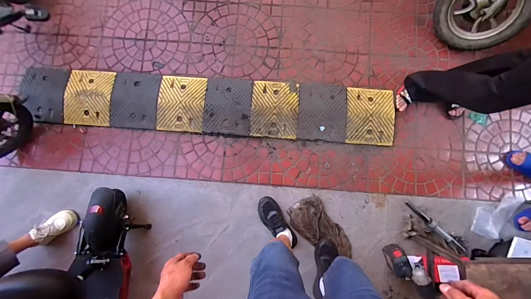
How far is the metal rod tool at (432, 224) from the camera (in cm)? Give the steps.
Opposite edges: (404, 201), (466, 254)
Actual span parallel to the image plane ~ 39.6 cm
Apparent span = sqrt((466 - 404)**2 + (254 - 201)**2) = 82 px
Focal length ~ 240 px
Depth = focal length * actual span / apparent span = 240 * 39.6 / 82 = 115.9 cm
